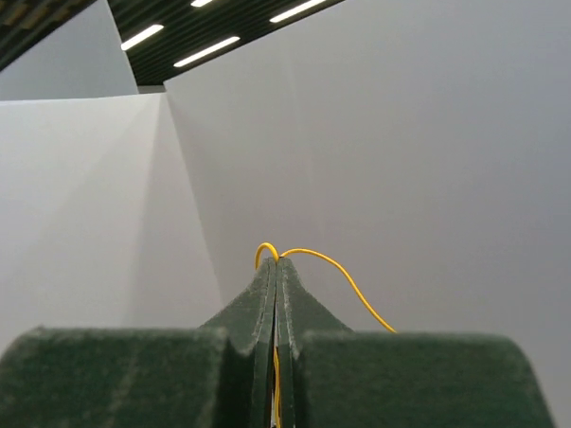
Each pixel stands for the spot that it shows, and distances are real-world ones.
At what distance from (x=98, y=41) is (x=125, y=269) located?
0.668 m

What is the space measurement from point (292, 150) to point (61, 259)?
21.47 inches

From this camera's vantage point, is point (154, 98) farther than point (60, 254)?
Yes

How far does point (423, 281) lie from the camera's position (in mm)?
704

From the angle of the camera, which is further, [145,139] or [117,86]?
[117,86]

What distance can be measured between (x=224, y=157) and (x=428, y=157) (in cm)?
48.3

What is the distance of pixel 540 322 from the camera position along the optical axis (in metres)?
0.610

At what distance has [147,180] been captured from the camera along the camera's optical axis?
0.933 m

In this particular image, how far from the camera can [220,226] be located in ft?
3.279

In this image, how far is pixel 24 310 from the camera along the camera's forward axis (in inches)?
28.48

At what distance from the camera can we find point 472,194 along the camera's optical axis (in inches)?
24.04

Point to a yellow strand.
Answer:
(347,275)

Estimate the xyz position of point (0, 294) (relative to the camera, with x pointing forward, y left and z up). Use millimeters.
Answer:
(697, 548, -155)

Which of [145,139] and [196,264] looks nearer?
[145,139]

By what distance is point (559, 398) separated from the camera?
0.626 m

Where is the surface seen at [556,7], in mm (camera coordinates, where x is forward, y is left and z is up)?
(483, -348, 266)

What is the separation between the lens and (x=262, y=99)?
0.798 m

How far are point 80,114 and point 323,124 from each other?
547mm
